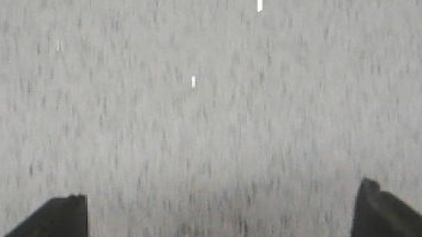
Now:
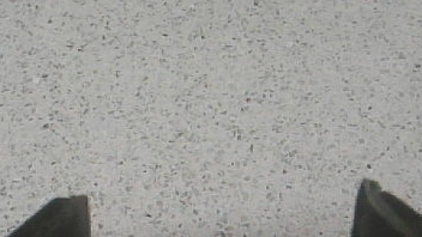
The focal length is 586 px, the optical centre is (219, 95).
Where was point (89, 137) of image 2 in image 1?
out of view
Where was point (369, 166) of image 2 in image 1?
out of view
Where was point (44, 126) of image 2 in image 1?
hidden
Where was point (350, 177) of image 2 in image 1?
out of view
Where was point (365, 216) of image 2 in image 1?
on the gripper
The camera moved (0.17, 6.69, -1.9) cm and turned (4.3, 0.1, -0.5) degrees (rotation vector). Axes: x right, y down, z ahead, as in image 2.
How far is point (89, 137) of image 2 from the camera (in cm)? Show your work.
In image 1: out of view, so can't triangulate
Depth: about 29.2 cm
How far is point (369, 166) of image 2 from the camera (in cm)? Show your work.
In image 1: out of view, so can't triangulate
Depth: about 28.4 cm
